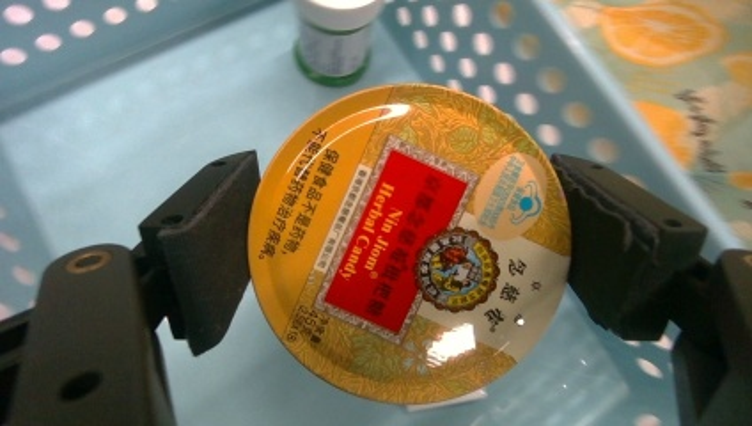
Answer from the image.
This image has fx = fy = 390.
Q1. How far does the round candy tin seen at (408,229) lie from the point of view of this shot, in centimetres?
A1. 7.5 cm.

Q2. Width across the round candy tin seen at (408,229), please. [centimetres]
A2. About 6.4 cm across.

